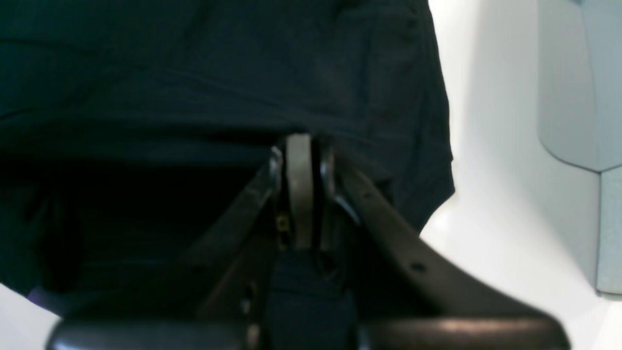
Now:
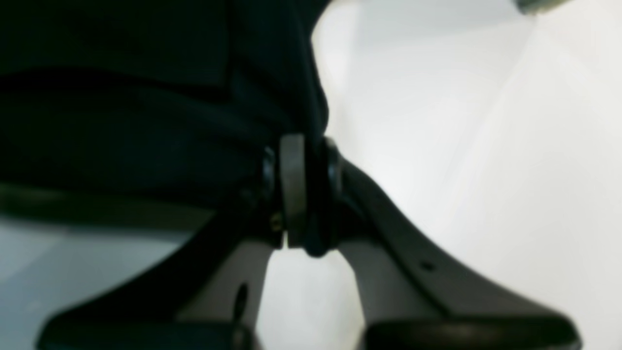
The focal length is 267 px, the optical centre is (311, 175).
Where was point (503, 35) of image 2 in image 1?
[591, 331]
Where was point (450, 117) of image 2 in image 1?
out of view
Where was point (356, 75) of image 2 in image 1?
out of view
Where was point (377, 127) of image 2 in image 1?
out of view
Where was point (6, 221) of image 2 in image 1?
out of view
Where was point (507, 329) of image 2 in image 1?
on the gripper
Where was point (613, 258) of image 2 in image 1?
out of view
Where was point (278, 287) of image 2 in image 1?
out of view
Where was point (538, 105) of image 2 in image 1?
out of view
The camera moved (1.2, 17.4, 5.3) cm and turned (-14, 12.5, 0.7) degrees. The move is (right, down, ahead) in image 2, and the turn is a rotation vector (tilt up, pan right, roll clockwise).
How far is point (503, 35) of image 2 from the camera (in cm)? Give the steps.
Same point in image 1: (591, 331)
Lens distortion: too large to triangulate
Estimated depth ≈ 21.2 cm
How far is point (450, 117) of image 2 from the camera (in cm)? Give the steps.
Same point in image 1: out of view, so can't triangulate
Estimated depth ≈ 19.7 cm
